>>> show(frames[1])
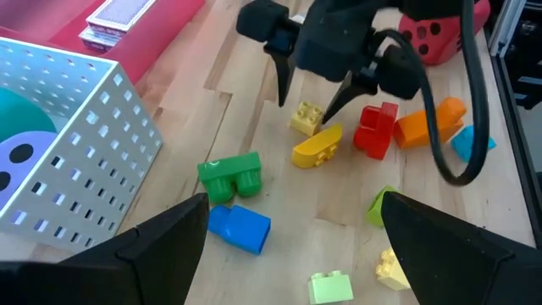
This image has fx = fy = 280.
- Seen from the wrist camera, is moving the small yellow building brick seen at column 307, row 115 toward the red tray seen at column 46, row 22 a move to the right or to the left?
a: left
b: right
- a
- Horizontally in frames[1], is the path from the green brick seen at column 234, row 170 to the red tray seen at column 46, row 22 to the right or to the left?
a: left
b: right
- a
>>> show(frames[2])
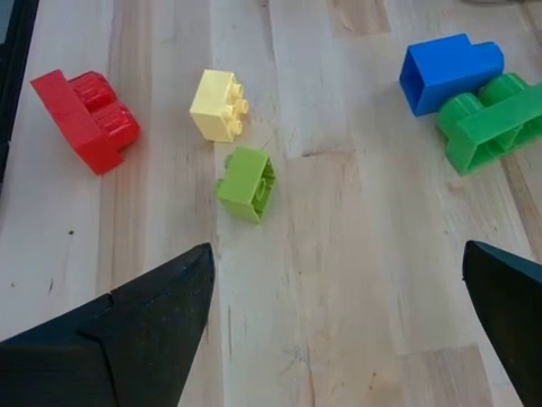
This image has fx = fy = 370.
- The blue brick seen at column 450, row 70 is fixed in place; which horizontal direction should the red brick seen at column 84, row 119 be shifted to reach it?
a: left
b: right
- b
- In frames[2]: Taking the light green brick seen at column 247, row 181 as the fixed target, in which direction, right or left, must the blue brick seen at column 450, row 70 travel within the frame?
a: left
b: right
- a
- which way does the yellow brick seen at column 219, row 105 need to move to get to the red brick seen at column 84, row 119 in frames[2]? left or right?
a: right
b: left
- b
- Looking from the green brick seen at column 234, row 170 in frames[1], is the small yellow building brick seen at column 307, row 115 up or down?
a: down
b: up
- b
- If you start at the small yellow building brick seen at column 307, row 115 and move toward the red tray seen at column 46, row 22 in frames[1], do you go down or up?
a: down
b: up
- b
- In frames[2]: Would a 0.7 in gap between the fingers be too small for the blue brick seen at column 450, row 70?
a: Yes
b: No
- a
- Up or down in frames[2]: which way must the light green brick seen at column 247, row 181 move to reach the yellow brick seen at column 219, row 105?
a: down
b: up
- b
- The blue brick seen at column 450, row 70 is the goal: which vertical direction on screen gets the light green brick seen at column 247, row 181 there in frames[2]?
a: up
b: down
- a
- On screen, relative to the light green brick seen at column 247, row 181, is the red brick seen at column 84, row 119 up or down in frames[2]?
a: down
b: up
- b
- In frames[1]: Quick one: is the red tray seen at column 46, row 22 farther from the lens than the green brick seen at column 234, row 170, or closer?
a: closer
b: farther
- b
